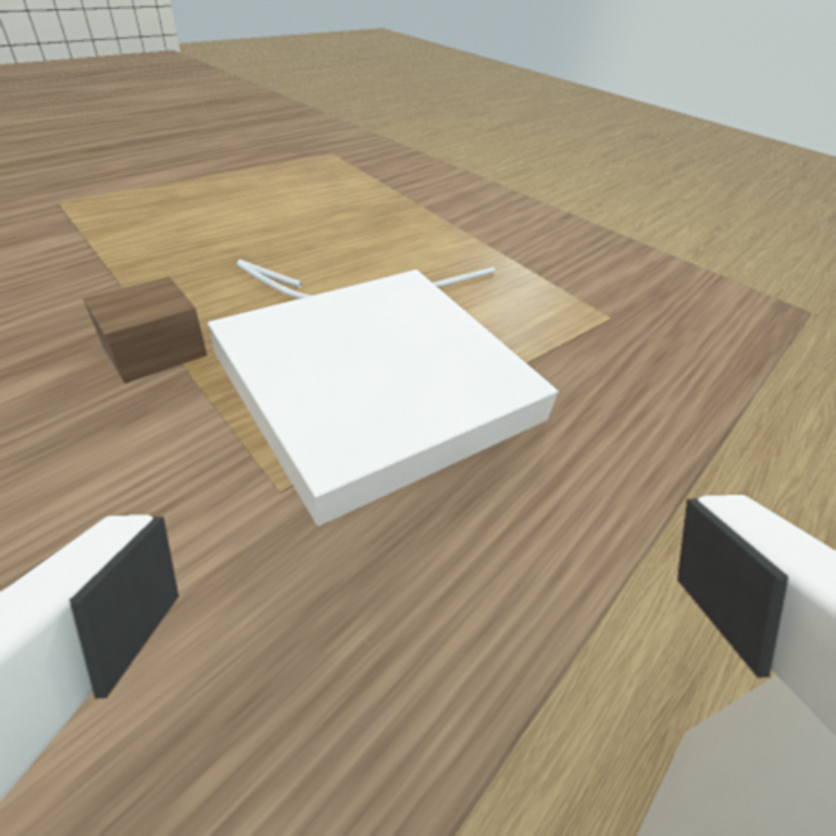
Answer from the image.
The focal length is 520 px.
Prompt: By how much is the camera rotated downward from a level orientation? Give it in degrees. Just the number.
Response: 45

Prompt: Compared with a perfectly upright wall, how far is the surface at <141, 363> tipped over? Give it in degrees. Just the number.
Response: 0

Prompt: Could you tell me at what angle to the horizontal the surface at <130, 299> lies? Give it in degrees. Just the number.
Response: 0

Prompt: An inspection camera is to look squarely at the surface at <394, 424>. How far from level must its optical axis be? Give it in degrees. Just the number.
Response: 90

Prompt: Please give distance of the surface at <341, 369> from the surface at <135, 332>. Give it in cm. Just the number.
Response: 12

